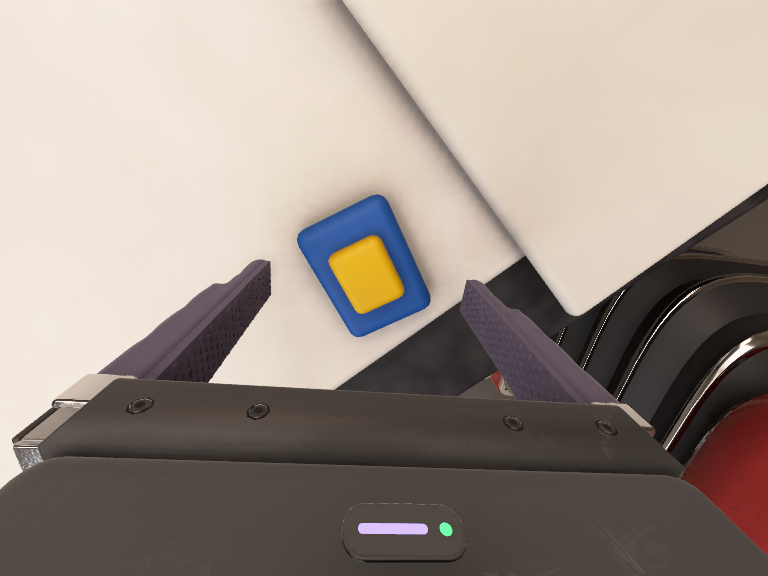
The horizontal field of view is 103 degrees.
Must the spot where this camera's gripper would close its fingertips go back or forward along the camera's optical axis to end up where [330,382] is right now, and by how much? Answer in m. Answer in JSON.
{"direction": "forward", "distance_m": 0.066}

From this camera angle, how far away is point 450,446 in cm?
6.5

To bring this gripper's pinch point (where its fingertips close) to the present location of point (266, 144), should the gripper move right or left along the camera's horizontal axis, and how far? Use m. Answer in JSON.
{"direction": "left", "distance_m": 0.067}

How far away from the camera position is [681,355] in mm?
448

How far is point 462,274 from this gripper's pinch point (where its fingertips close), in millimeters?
80

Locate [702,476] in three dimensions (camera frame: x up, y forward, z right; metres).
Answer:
(-0.223, 0.366, 0.377)

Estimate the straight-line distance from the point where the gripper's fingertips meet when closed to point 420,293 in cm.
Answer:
4.2

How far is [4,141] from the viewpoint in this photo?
0.191 m

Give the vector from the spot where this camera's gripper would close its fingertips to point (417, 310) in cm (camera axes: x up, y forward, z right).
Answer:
(-1.8, 2.6, 3.5)

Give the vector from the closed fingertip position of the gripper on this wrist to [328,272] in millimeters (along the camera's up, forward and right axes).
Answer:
(10, 9, -29)

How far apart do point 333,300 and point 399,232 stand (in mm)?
69

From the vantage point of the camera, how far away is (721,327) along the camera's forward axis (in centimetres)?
42.5

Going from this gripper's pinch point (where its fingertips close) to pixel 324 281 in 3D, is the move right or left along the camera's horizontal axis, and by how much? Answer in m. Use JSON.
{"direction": "left", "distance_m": 0.033}

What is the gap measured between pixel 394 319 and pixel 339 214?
8.7cm

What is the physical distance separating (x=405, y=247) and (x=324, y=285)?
64mm

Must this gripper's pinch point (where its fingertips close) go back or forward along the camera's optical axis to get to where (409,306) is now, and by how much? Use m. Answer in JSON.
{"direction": "forward", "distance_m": 0.023}

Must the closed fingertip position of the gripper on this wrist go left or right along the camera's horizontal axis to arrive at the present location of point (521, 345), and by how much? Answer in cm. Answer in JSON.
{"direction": "right", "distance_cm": 7.0}

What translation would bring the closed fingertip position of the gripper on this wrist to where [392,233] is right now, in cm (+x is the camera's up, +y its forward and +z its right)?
(3.6, 0.2, 1.5)

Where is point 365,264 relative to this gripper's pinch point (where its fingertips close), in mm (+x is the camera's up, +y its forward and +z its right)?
(15, 0, -3)

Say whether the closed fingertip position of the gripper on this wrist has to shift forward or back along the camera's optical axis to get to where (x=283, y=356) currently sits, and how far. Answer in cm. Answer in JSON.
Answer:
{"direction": "forward", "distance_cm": 5.3}
